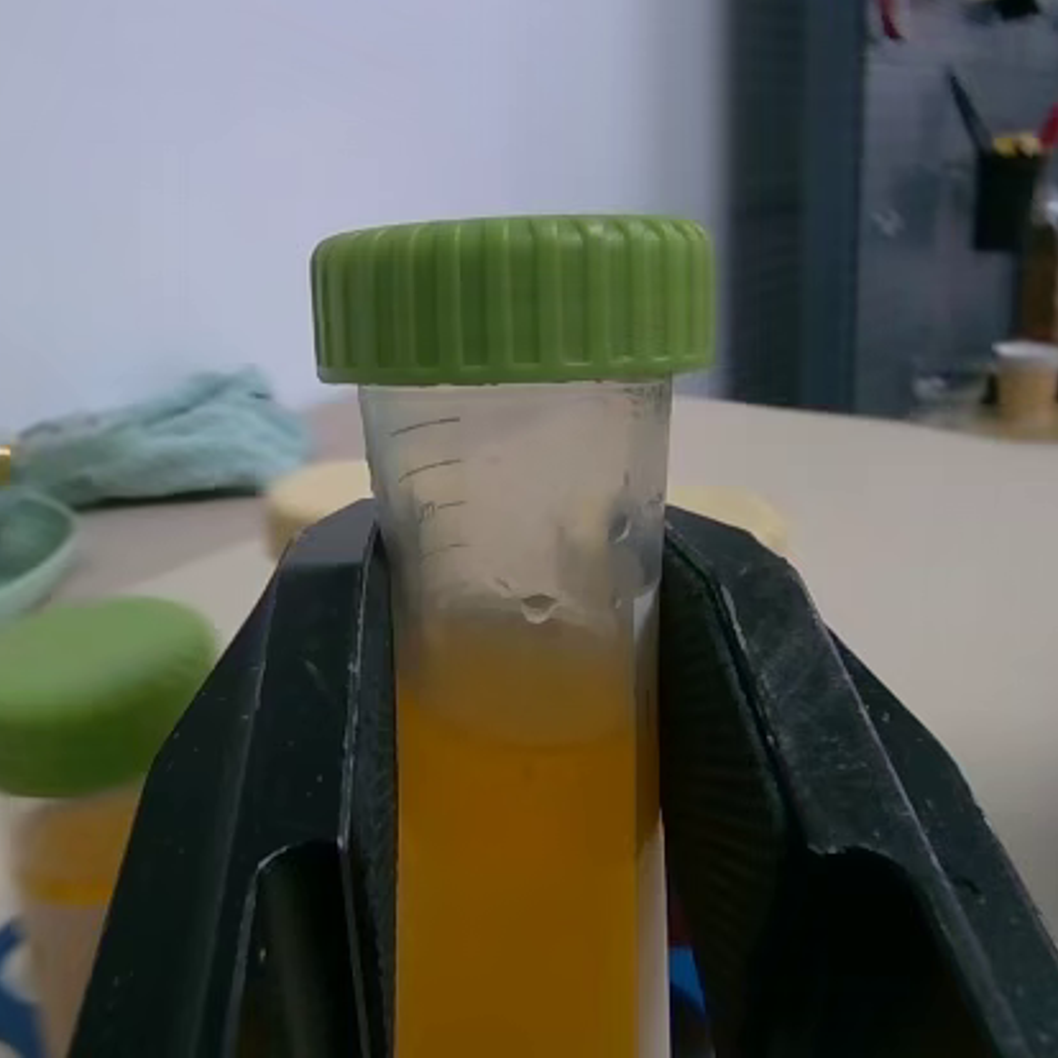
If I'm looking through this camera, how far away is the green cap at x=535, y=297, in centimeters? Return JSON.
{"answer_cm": 7.0}
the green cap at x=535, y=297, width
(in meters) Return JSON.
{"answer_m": 0.012}
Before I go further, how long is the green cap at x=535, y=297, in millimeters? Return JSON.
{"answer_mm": 31}
